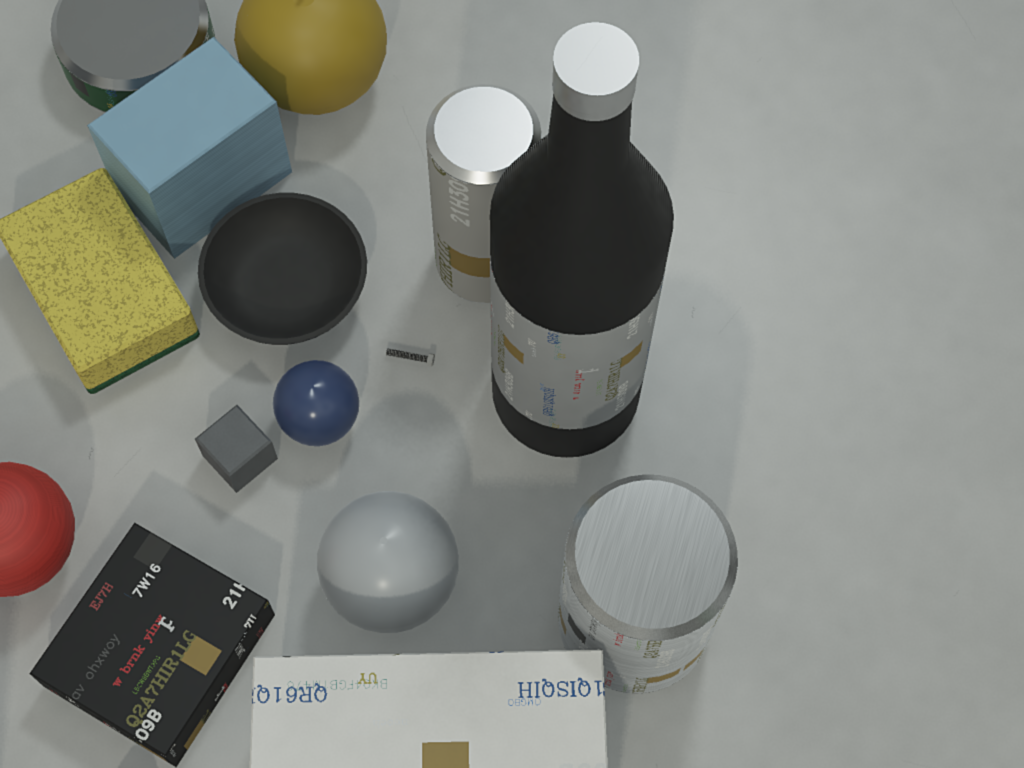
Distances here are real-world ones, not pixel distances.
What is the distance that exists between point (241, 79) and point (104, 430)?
19.0 centimetres

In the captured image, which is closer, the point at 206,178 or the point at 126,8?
the point at 206,178

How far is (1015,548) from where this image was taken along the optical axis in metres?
0.84

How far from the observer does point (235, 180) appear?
88.6cm

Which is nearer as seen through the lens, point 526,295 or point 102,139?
point 526,295

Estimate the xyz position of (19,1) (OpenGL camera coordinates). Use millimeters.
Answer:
(-278, 216, -965)

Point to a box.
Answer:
(154, 644)

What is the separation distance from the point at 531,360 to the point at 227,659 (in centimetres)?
19.9

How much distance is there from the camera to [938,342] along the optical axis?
887 millimetres

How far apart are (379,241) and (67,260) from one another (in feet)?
0.53

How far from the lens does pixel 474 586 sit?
83.5 cm

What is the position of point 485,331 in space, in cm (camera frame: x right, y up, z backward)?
(-1.4, 2.7, -88.8)

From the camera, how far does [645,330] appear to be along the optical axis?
756 millimetres

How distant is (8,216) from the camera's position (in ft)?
2.87

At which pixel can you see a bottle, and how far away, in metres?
(578, 258), 0.675 metres

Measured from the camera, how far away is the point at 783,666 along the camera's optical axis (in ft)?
2.69

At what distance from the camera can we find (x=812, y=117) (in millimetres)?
939

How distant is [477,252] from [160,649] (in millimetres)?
242

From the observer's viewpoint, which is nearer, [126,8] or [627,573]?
[627,573]
